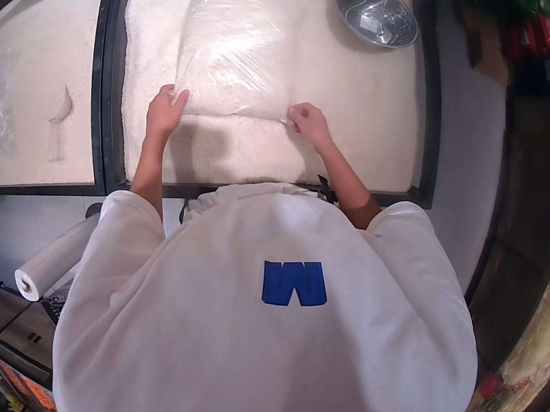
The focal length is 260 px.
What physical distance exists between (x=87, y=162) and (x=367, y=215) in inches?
25.67

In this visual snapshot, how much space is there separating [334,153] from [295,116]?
0.120 m

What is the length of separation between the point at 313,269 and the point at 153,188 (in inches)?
11.76

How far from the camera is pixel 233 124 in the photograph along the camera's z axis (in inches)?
21.12

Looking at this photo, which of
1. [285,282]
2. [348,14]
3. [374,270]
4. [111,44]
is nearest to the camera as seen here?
[285,282]

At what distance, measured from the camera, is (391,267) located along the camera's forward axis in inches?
9.53

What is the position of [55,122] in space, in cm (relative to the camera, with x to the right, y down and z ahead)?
(-57.0, -23.4, 48.4)

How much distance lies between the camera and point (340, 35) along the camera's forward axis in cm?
51.8

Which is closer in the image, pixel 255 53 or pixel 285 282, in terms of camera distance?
pixel 285 282

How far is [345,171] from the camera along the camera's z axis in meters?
0.446

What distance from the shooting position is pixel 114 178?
1.700 ft

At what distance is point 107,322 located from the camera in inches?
5.75

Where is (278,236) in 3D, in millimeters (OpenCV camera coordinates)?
(4, 32, 272)

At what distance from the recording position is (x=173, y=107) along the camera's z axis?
0.432m

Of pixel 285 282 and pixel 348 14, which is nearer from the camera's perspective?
pixel 285 282

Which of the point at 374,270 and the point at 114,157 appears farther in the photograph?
the point at 114,157

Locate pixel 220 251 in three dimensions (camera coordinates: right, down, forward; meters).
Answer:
(-0.049, 0.042, 0.231)

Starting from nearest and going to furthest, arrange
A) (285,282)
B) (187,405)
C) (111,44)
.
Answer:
(187,405) → (285,282) → (111,44)

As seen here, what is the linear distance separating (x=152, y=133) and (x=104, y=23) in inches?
13.89

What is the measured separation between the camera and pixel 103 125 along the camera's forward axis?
18.72 inches

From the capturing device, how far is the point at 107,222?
0.776ft

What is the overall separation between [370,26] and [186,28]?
43.4 centimetres

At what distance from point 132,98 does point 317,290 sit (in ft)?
1.841
